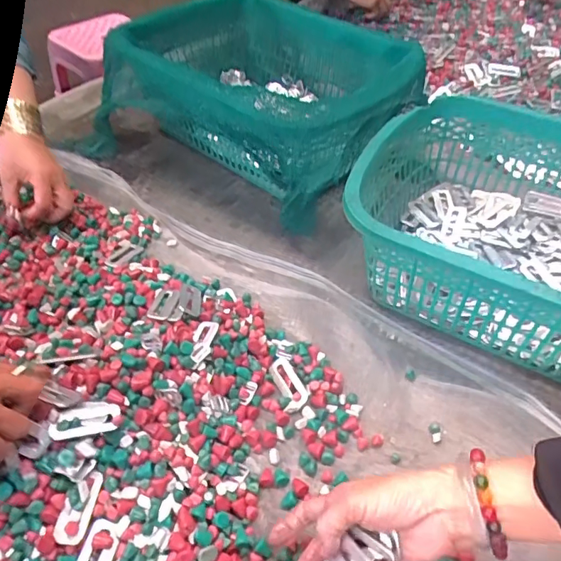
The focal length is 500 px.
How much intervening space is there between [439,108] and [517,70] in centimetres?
47.5

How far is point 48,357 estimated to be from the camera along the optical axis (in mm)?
492

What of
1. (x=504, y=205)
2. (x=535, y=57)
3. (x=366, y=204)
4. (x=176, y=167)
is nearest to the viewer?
(x=366, y=204)

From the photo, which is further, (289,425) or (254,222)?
(254,222)

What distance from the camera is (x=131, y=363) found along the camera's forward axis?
0.499 m

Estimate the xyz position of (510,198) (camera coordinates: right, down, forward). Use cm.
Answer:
(34.6, -12.3, 74.6)

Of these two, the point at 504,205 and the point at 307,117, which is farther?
the point at 504,205

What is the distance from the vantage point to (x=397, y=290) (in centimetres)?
61.5

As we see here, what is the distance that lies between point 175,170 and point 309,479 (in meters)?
0.525

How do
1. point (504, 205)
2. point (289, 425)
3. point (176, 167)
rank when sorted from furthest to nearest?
point (176, 167) > point (504, 205) > point (289, 425)

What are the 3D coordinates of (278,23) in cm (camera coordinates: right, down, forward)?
(-0.4, -41.8, 81.0)

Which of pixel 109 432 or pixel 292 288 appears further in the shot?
pixel 292 288

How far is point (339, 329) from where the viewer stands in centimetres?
58.3

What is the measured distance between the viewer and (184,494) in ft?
1.499

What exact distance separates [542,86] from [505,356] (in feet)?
2.403

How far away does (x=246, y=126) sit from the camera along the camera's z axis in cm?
64.2

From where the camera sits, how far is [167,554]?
0.433 meters

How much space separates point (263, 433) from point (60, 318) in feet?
0.856

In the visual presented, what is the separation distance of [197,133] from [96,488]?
539 mm

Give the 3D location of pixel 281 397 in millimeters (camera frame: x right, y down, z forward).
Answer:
(1, 127, 544)

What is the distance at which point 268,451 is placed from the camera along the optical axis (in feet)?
1.664

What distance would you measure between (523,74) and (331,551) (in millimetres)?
1037

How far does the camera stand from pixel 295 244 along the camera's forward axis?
713mm
